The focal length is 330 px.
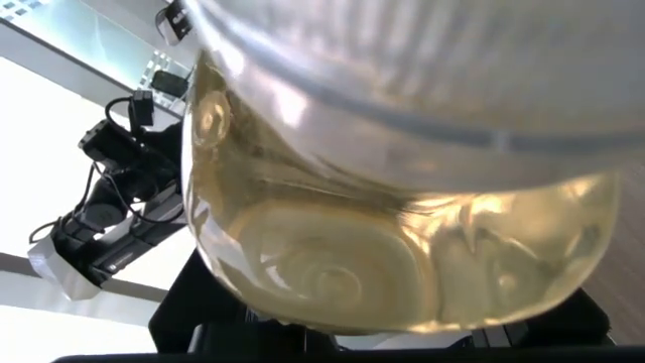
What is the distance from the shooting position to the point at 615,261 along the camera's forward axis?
295 millimetres

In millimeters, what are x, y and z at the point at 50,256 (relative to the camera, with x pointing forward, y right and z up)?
(514, -428, -122)

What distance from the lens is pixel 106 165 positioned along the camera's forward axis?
1.605 feet

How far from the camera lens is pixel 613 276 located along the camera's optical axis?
0.289 metres

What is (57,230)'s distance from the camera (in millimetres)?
516

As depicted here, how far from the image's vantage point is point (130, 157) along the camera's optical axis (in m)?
0.497

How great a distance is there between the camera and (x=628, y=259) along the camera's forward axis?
290 millimetres

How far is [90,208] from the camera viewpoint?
50.1cm

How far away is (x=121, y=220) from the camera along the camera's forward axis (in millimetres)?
523

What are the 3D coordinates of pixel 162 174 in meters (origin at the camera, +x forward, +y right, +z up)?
(0.510, -0.247, 0.007)

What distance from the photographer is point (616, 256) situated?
29.7 cm
